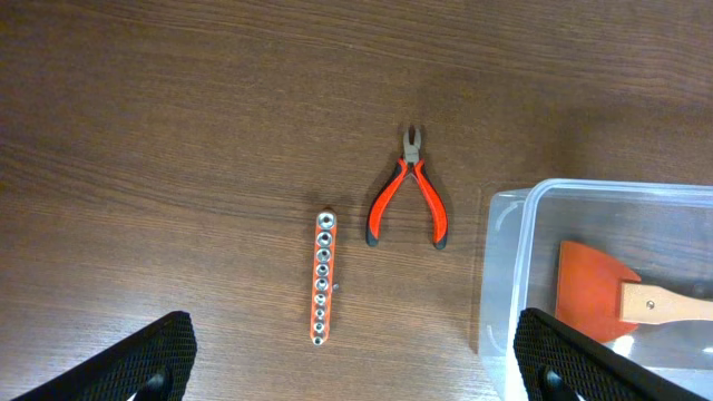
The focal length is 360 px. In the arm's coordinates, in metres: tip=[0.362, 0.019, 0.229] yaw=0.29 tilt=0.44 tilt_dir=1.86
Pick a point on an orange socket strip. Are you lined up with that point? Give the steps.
Orange socket strip: at (325, 232)
Spot straight below the gripper: (355, 232)
Offset right in the picture ~ -0.026 m
Offset up in the picture ~ 0.001 m
Picture right, in the arm's axes = (cos(yaw), sin(yaw)) = (cos(0.29), sin(0.29)) = (0.958, 0.286)
Picture up, in the arm's axes = (-sin(yaw), cos(yaw)) = (-0.286, 0.958)
Move = offset right * picture right + offset up * picture up = -0.026 * (0.958, 0.286) + 0.001 * (-0.286, 0.958) = (-0.025, -0.006) m
Goal = tip + move = (0.362, 0.019) + (-0.025, -0.006) = (0.337, 0.013) m
Distance to move = sqrt((-0.025)**2 + (-0.006)**2) = 0.026 m
Lined up (within 0.02 m)? 0.026 >= 0.02, so no
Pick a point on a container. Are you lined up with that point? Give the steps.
Container: at (644, 222)
Spot straight below the gripper: (355, 232)
Offset right in the picture ~ 0.273 m
Offset up in the picture ~ 0.012 m
Picture right, in the arm's axes = (cos(yaw), sin(yaw)) = (cos(0.29), sin(0.29)) = (0.958, 0.286)
Picture up, in the arm's axes = (-sin(yaw), cos(yaw)) = (-0.286, 0.958)
Move = offset right * picture right + offset up * picture up = 0.273 * (0.958, 0.286) + 0.012 * (-0.286, 0.958) = (0.258, 0.090) m
Goal = tip + move = (0.362, 0.019) + (0.258, 0.090) = (0.620, 0.109) m
Distance to move = sqrt(0.258**2 + 0.090**2) = 0.273 m
Lined up (within 0.02 m)? 0.273 >= 0.02, so no
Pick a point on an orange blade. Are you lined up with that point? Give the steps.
Orange blade: at (593, 273)
Spot straight below the gripper: (355, 232)
Offset right in the picture ~ 0.218 m
Offset up in the picture ~ -0.035 m
Picture right, in the arm's axes = (cos(yaw), sin(yaw)) = (cos(0.29), sin(0.29)) = (0.958, 0.286)
Picture up, in the arm's axes = (-sin(yaw), cos(yaw)) = (-0.286, 0.958)
Move = offset right * picture right + offset up * picture up = 0.218 * (0.958, 0.286) + (-0.035) * (-0.286, 0.958) = (0.219, 0.029) m
Goal = tip + move = (0.362, 0.019) + (0.219, 0.029) = (0.581, 0.048) m
Distance to move = sqrt(0.219**2 + 0.029**2) = 0.221 m
Lined up (within 0.02 m)? 0.221 >= 0.02, so no
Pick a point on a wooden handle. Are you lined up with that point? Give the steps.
Wooden handle: at (652, 305)
Spot straight below the gripper: (355, 232)
Offset right in the picture ~ 0.267 m
Offset up in the picture ~ -0.062 m
Picture right, in the arm's axes = (cos(yaw), sin(yaw)) = (cos(0.29), sin(0.29)) = (0.958, 0.286)
Picture up, in the arm's axes = (-sin(yaw), cos(yaw)) = (-0.286, 0.958)
Move = offset right * picture right + offset up * picture up = 0.267 * (0.958, 0.286) + (-0.062) * (-0.286, 0.958) = (0.274, 0.017) m
Goal = tip + move = (0.362, 0.019) + (0.274, 0.017) = (0.636, 0.036) m
Distance to move = sqrt(0.274**2 + 0.017**2) = 0.275 m
Lined up (within 0.02 m)? 0.275 >= 0.02, so no
